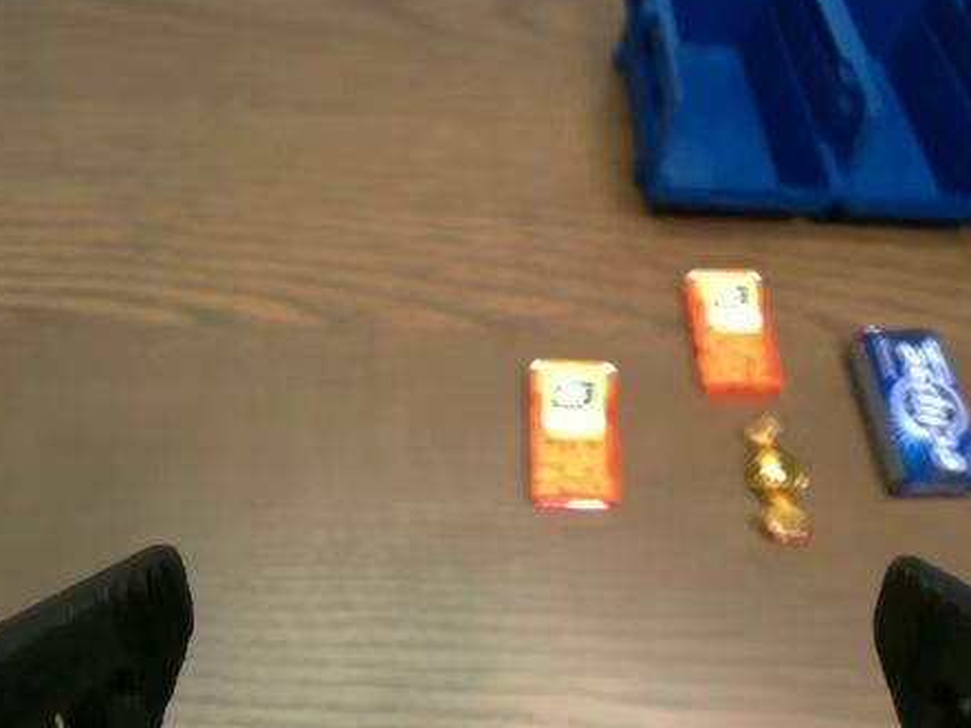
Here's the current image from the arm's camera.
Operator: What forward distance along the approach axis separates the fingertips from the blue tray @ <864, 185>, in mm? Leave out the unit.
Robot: 313
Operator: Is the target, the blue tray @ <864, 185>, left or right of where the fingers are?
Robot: right
